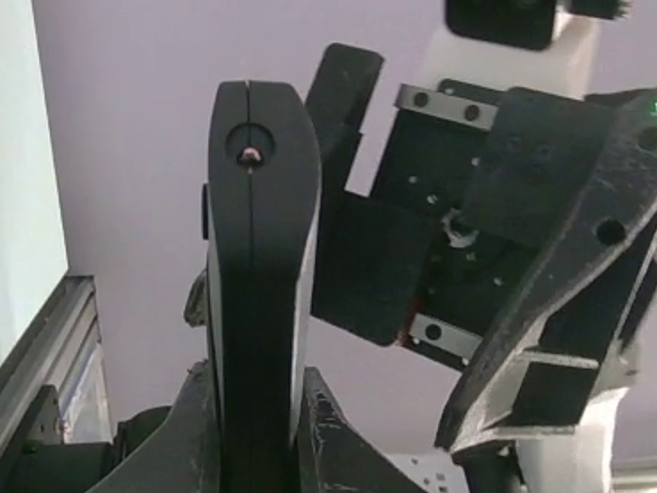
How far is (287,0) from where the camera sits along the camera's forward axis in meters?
0.685

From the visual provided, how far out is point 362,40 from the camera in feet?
2.314

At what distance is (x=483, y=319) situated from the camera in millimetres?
256

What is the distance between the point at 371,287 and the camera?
0.263 m

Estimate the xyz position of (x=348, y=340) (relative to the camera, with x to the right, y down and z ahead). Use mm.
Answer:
(21, 108, 799)

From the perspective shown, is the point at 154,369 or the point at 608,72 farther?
the point at 154,369

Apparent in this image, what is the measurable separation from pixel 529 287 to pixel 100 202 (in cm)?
61.5

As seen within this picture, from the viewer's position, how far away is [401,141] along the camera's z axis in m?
0.278

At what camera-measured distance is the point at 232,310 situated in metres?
0.083

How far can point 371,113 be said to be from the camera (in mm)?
731

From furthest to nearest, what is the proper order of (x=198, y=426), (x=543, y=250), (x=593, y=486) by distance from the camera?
(x=593, y=486) → (x=543, y=250) → (x=198, y=426)

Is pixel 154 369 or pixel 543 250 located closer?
pixel 543 250

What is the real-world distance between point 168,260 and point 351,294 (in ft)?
1.744

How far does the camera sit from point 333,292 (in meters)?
0.268

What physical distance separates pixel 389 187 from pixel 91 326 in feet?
1.821

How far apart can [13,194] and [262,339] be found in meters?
0.493

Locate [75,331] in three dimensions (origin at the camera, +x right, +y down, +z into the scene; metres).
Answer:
(-0.252, 0.085, 0.671)

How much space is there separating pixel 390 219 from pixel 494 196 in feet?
0.124

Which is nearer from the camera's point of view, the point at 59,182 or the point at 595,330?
the point at 595,330

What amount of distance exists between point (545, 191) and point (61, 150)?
0.587m

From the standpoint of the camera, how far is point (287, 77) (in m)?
0.709

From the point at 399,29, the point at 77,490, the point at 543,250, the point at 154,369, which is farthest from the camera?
the point at 154,369

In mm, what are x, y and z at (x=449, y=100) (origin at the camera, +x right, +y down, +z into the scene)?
(45, -54, 267)
